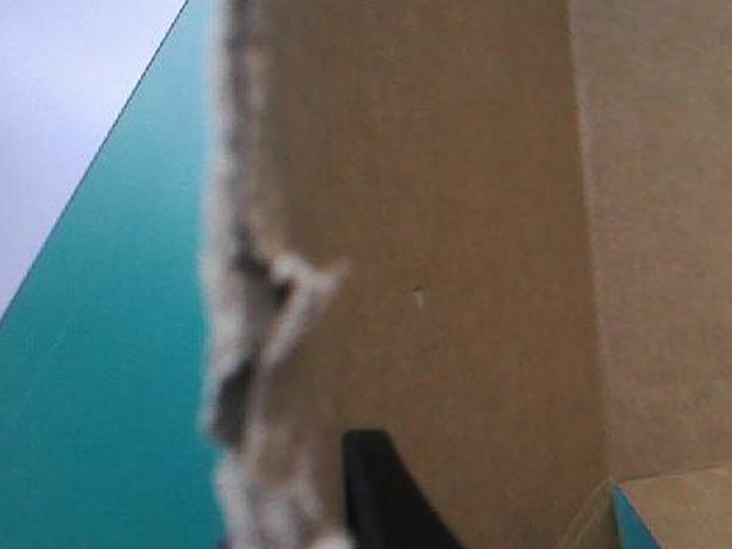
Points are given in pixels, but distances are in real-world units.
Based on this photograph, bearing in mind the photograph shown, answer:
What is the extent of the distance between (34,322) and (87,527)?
143 millimetres

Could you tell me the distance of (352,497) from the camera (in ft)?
0.324

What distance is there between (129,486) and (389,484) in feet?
1.481

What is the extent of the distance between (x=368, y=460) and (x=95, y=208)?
1.664 ft

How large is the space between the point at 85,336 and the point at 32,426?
68mm

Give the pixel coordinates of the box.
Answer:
[475,240]

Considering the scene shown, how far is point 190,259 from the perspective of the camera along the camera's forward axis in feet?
1.741

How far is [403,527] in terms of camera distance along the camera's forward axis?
9.0cm

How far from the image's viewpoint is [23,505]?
1.792 ft

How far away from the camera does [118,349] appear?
540 mm

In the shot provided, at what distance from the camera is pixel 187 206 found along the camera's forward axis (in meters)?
0.541

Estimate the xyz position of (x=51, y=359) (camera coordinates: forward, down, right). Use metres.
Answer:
(0.562, 0.056, -0.205)

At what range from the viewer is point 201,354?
1.681ft

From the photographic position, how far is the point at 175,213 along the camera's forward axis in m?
0.544

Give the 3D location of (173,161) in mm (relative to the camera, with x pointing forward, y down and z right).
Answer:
(554, -73, -124)
